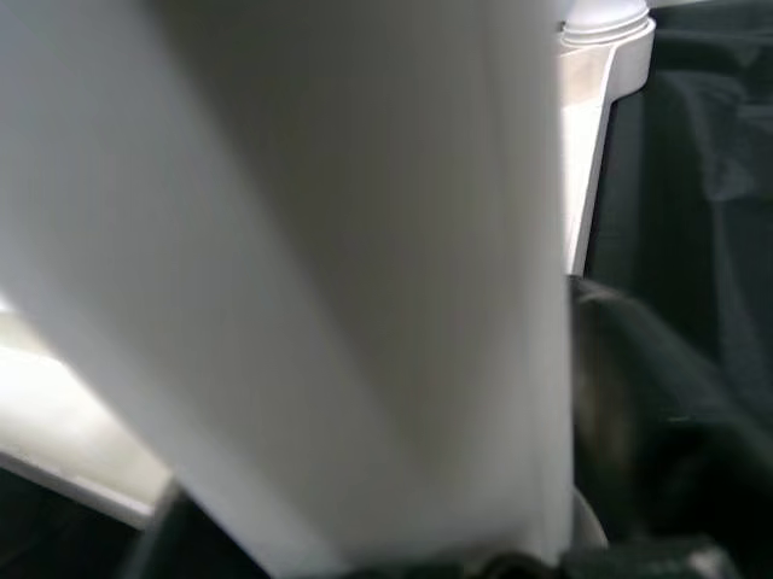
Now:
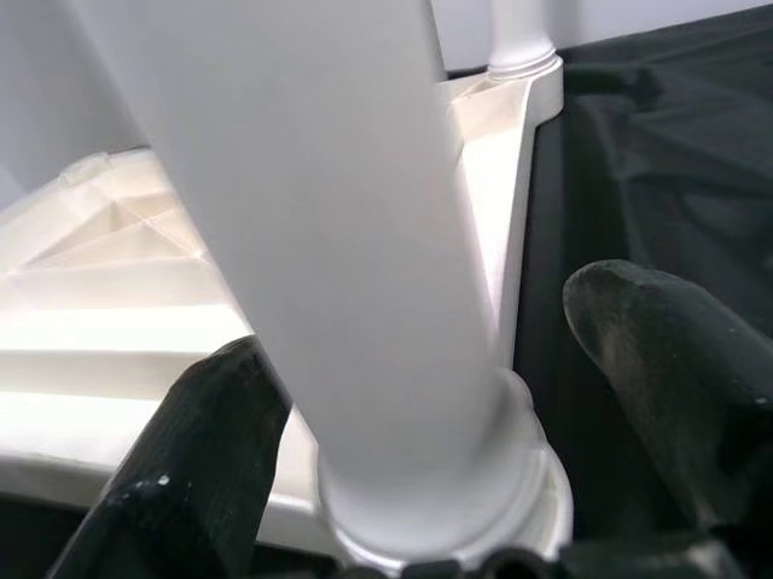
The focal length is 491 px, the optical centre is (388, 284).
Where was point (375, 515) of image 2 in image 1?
out of view
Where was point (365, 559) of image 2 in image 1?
out of view
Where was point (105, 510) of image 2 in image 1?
on the gripper
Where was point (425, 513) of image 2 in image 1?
out of view
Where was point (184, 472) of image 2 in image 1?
on the gripper
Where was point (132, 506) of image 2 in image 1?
on the gripper
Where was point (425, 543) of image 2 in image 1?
out of view
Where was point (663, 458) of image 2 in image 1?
on the gripper
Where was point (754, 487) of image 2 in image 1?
on the gripper
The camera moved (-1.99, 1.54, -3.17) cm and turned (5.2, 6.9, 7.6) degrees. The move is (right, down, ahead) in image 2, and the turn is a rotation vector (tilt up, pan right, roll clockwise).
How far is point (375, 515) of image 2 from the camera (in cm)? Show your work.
In image 1: out of view, so can't triangulate
Depth: about 8.4 cm
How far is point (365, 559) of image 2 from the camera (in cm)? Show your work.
In image 1: out of view, so can't triangulate
Depth: about 8.4 cm
